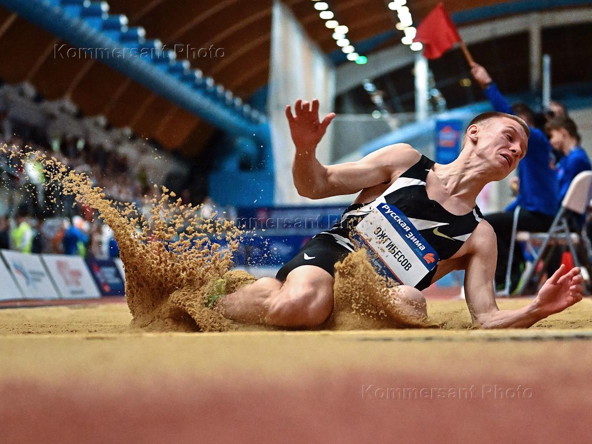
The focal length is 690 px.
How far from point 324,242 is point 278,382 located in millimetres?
1125

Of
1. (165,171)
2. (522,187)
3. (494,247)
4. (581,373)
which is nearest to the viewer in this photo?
(581,373)

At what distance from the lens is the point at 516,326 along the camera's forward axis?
223cm

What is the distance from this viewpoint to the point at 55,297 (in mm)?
8744

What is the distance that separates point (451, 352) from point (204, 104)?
15.9 m

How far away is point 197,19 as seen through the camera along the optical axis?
603 inches

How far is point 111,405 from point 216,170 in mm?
18960

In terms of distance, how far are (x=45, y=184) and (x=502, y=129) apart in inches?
75.8

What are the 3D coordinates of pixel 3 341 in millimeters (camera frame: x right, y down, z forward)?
(-709, 288, 1666)

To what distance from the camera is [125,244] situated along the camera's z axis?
2.65 m

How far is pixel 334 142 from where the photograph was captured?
12.9m

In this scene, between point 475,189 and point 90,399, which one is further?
point 475,189

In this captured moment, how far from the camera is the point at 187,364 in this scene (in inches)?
61.8

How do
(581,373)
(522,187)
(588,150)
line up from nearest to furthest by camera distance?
1. (581,373)
2. (522,187)
3. (588,150)

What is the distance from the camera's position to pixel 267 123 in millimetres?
19545

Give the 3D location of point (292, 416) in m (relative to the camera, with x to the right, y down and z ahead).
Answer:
(-0.01, 0.43, 1.52)

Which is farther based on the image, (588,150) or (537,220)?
(588,150)

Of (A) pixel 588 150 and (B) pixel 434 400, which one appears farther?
(A) pixel 588 150

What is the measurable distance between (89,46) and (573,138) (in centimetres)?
832

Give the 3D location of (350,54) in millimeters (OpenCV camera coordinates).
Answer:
(1658, -5090, 20894)

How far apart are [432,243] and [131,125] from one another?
52.6ft

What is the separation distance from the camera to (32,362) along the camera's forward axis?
1650 millimetres

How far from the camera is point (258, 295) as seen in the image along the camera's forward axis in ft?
7.70
